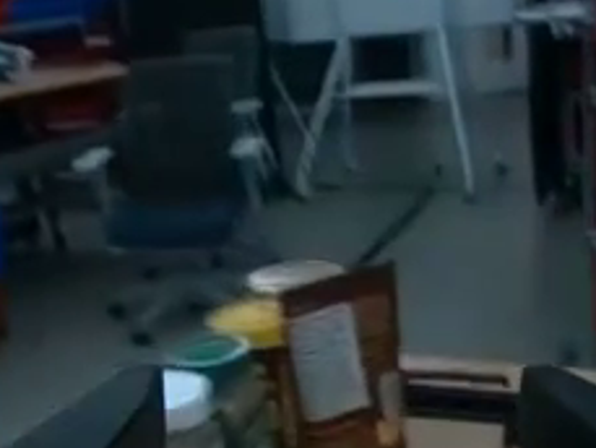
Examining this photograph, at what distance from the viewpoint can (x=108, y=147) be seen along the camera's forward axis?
11.790ft

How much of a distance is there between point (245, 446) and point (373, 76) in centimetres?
519.2

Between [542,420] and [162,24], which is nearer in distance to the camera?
[542,420]

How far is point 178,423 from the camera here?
1.210 ft

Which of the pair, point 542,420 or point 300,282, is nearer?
point 542,420

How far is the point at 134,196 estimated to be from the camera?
3.513m

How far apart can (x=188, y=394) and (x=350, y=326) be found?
5.00 inches

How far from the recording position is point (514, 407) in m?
0.835

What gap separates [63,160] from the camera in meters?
3.710

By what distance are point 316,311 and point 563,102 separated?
4348mm

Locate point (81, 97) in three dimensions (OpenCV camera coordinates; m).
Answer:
(-1.085, -0.630, 4.215)

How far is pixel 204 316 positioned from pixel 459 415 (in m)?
2.701

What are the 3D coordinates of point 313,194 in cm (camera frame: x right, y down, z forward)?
(9.3, -18.6, 538.0)

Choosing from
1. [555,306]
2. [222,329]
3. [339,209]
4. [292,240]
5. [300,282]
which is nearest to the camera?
[222,329]

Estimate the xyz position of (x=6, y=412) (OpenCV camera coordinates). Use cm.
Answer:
(-97.4, 63.0, 275.3)

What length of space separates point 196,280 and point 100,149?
0.685 meters

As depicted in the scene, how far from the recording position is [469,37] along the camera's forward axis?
17.683 feet

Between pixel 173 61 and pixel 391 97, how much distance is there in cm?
235.1

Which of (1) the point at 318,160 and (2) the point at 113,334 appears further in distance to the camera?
(1) the point at 318,160

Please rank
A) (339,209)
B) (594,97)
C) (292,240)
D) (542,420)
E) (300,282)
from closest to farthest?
1. (542,420)
2. (300,282)
3. (594,97)
4. (292,240)
5. (339,209)

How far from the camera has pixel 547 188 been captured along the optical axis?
4.657 m

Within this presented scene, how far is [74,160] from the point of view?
3.690 metres

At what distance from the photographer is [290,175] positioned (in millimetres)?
5491
